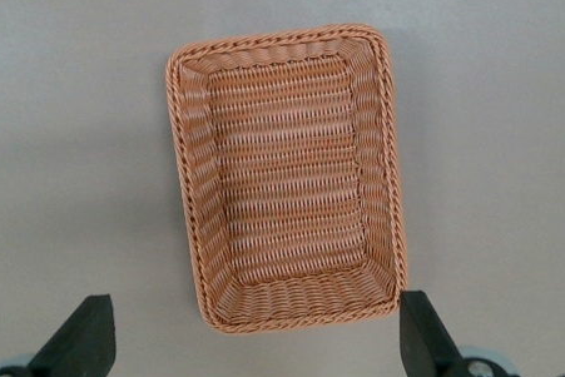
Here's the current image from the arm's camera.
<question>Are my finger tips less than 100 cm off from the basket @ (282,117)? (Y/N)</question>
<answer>Y.</answer>
